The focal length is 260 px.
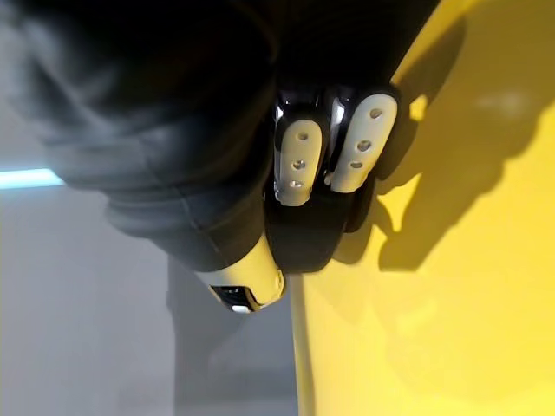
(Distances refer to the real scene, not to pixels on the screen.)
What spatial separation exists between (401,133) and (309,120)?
0.053 metres

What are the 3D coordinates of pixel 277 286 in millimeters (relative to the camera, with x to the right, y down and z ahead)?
(4, 31, 120)

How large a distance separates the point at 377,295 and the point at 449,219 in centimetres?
7.5

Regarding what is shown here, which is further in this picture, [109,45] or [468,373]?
[468,373]

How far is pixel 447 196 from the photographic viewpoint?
0.344 ft

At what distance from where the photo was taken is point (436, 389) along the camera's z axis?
4.16 inches

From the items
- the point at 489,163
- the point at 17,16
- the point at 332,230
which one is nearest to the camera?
the point at 17,16

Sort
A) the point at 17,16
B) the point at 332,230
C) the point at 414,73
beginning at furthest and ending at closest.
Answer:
the point at 332,230
the point at 414,73
the point at 17,16

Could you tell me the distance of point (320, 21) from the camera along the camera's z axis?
0.202 ft

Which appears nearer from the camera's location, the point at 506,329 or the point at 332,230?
the point at 506,329

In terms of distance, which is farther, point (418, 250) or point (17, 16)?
point (418, 250)

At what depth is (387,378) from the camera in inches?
5.87

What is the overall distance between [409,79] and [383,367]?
151mm

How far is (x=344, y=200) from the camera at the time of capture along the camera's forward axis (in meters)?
0.120

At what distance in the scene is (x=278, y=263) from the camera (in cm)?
15.2

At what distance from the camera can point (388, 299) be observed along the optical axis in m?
0.156

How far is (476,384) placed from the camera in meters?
0.087

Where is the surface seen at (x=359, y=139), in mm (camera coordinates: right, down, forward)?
(31, -28, 91)

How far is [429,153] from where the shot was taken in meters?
0.099

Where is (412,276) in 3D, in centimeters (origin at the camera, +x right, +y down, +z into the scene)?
(7.4, 3.0, 13.7)

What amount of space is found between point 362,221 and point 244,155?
0.369ft

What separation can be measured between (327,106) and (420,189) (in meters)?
0.064

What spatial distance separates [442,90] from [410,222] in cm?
7.0
